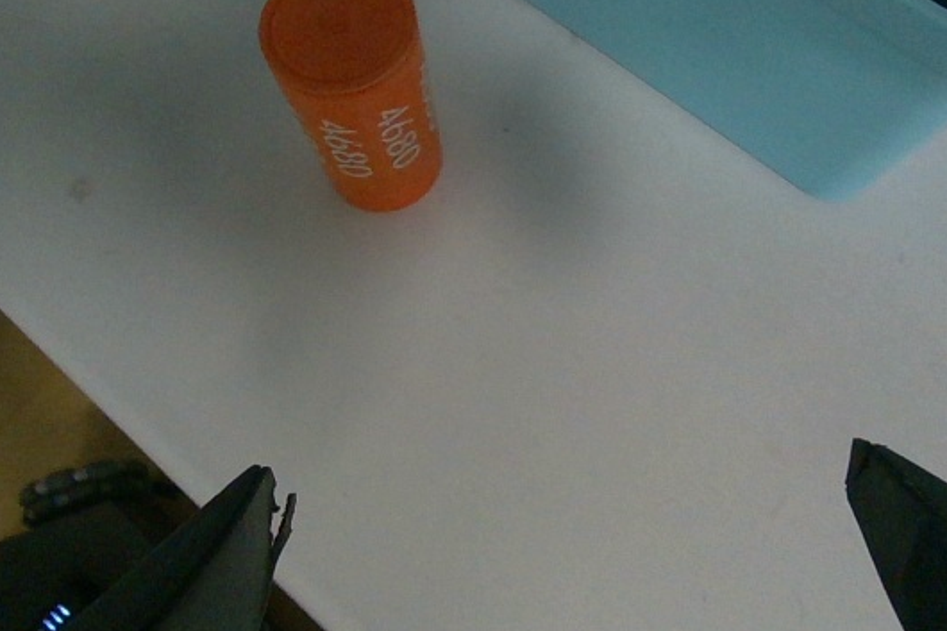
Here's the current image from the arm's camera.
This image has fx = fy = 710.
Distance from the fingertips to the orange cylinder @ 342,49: 15 centimetres.
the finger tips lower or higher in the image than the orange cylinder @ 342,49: Lower.
